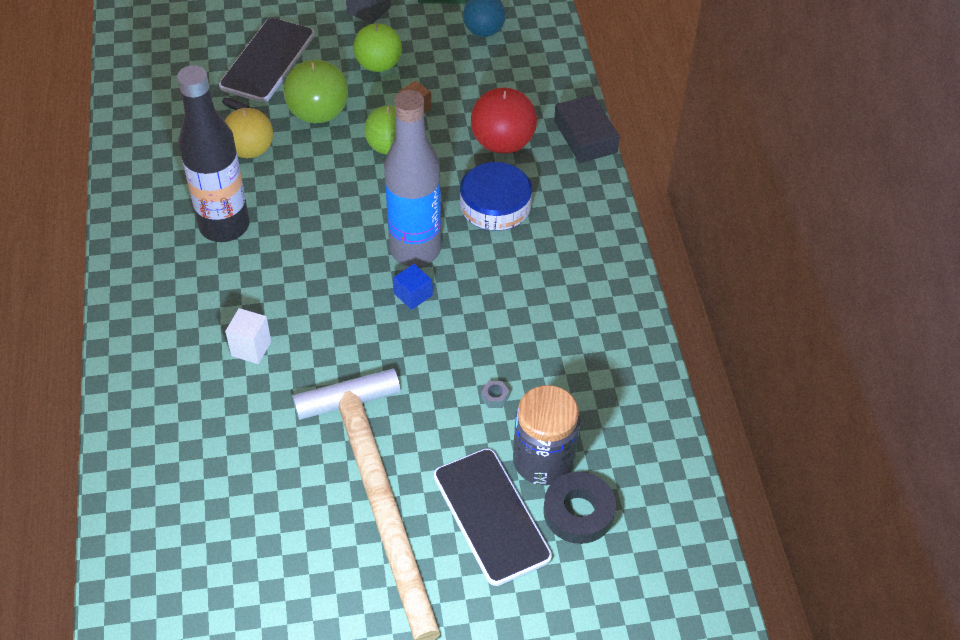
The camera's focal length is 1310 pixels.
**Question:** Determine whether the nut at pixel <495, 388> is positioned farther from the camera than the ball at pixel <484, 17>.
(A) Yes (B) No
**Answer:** B

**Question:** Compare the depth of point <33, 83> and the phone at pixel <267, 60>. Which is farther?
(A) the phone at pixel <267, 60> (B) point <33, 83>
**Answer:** B

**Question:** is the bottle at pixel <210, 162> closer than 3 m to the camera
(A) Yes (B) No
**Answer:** A

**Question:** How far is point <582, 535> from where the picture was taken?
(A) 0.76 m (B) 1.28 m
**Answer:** B

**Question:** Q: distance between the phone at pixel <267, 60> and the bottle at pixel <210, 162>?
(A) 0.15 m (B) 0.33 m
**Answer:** B

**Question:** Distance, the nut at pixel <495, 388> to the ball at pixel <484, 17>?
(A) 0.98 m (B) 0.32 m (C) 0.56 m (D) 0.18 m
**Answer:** C

